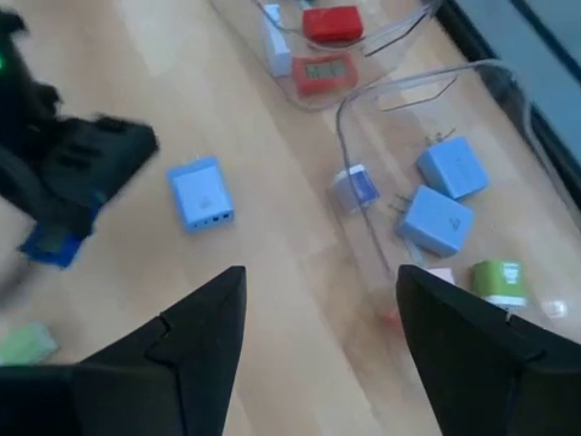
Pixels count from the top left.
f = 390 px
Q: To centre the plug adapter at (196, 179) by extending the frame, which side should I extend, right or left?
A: Left.
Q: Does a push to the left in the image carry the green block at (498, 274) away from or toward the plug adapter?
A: Toward.
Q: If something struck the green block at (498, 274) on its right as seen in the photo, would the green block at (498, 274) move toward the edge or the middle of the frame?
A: The middle.
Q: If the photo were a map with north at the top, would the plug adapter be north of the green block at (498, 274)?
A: Yes.
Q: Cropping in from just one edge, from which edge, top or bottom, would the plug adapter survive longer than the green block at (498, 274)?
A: Bottom.
